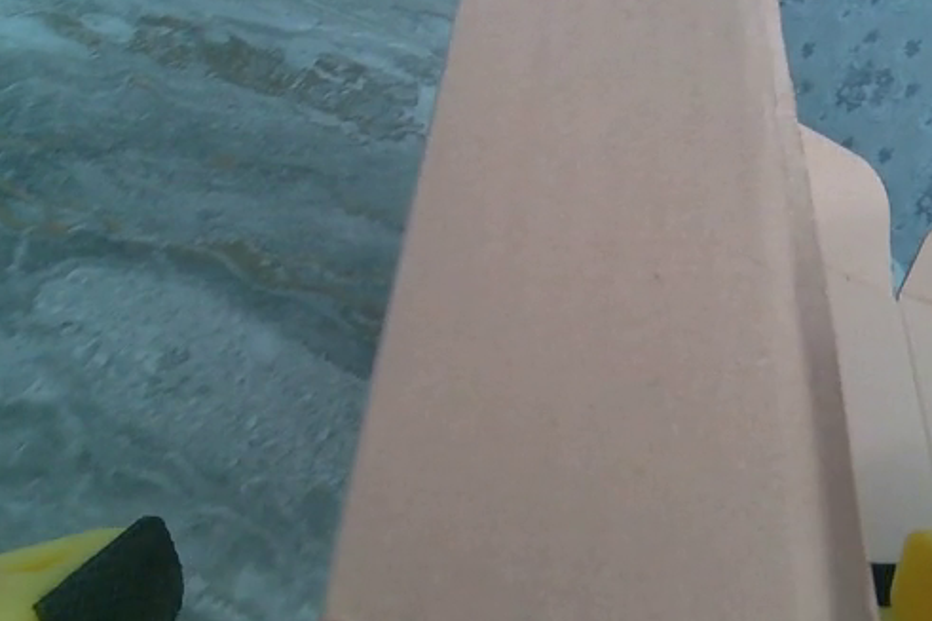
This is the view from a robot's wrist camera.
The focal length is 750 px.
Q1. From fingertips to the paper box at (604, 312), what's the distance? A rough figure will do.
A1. I'd put it at 4 cm.

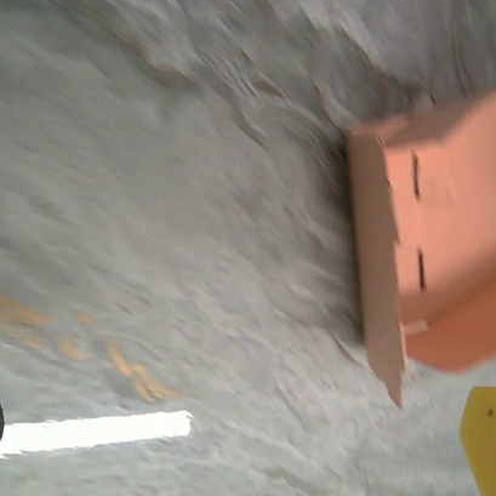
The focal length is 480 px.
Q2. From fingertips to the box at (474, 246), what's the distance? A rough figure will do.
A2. I'd put it at 22 cm.

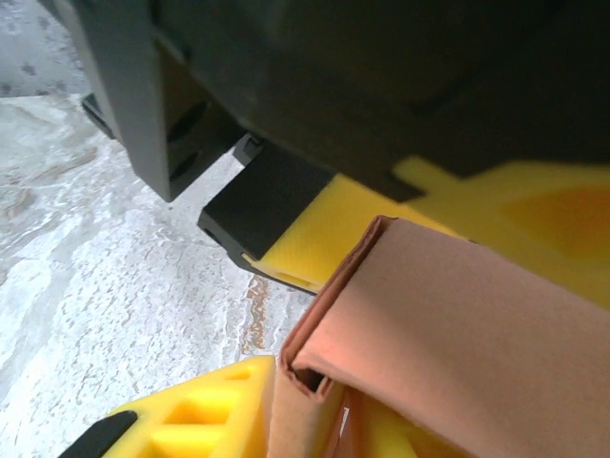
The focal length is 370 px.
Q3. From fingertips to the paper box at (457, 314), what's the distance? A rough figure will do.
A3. I'd put it at 4 cm.

